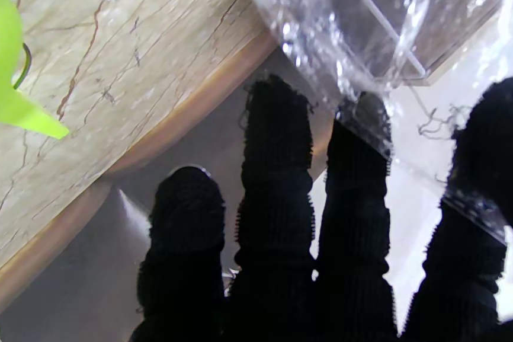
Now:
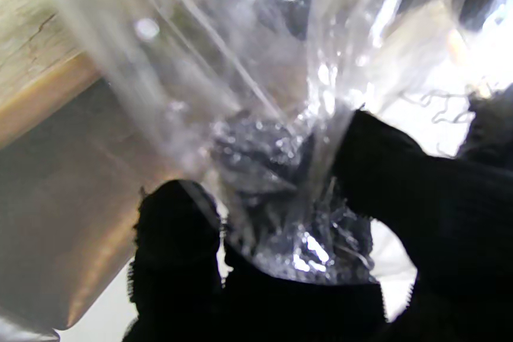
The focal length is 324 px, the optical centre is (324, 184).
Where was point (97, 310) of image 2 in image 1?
hidden
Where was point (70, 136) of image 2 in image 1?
[237, 118]
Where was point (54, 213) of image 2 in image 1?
[228, 180]
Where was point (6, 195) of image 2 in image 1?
[197, 165]
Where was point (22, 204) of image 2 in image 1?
[207, 173]
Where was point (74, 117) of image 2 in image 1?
[239, 102]
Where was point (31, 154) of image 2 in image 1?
[212, 134]
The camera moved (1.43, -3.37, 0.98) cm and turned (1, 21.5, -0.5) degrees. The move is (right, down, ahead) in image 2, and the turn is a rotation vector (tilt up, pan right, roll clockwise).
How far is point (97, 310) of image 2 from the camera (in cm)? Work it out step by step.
Match in image 1: hidden, so can't triangulate
Depth by eye ≈ 38.5 cm
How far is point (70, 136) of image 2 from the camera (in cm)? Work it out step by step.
Match in image 1: (237, 118)
Lens distortion: small
With the camera's turn undone = (237, 118) rotated by (-1, -21.5, 0.5) degrees = (85, 110)
Parallax in y = 110 - 136 = -26 px
Pixels from centre = 110 - 184 = -74 px
Depth = (focal length · move down - pixels from centre · move ahead) / parallax = (324 · (-3.37) - (-74) · 0.98) / (-26) = (-1091.88 - (-72.52)) / (-26) = -1019.36 / (-26) = 39.2 cm
